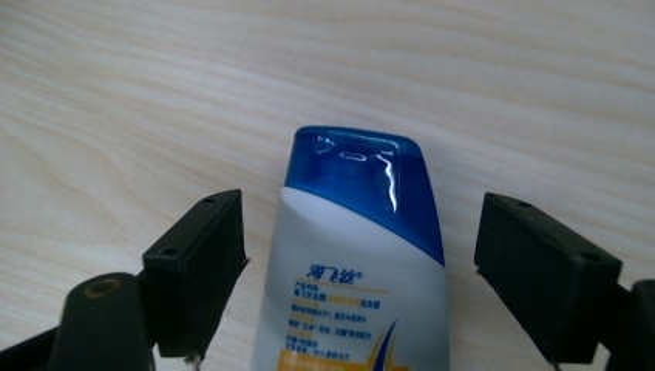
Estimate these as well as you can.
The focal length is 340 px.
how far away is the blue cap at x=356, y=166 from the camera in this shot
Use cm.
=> 9.8
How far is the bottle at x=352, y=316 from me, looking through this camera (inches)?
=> 3.5
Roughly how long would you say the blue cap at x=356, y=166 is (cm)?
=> 4.8
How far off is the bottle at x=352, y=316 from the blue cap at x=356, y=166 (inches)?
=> 1.6
